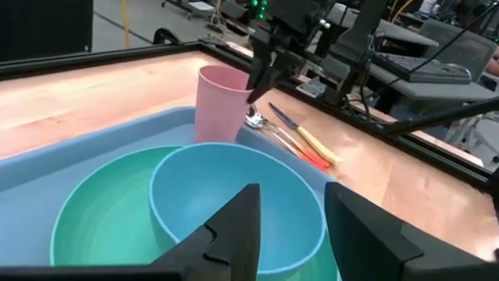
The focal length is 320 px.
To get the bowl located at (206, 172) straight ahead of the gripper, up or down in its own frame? down
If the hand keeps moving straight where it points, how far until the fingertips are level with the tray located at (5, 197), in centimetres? 16 centimetres
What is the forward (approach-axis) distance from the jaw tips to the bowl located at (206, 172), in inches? 8 inches
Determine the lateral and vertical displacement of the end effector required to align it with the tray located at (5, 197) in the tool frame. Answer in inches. 10 inches to the left; 4 inches down
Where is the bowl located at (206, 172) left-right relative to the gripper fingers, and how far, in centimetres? 6 centimetres to the left
